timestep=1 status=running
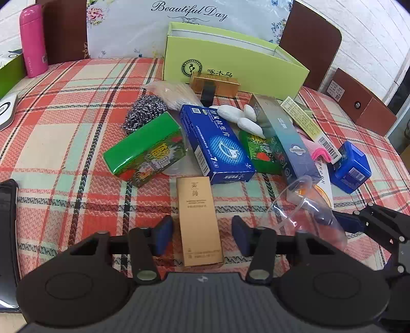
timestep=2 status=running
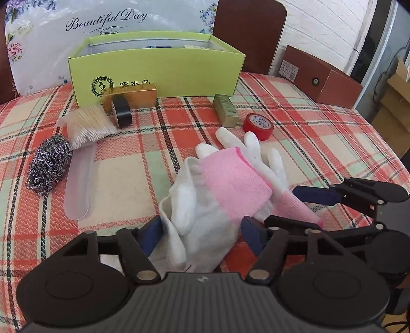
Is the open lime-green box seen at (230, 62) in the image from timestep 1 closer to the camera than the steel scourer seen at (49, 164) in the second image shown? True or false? false
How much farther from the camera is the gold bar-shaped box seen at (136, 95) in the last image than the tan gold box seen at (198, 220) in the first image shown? 106 mm
